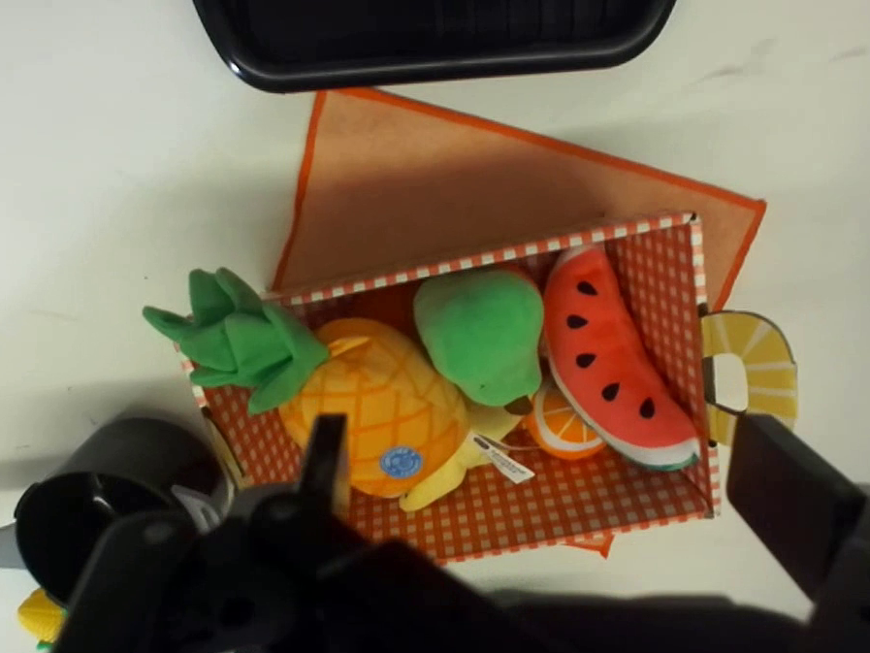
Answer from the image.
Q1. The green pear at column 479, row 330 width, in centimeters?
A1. Close to 5.7 cm.

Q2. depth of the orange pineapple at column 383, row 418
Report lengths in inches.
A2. Depth: 13.6 in.

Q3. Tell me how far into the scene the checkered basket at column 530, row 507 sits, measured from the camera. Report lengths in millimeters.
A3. I'd say 424 mm.

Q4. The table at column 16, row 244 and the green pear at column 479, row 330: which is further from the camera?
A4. Farther: the table

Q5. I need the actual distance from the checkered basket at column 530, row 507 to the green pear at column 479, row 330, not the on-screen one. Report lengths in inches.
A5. I'd say 5.6 in.

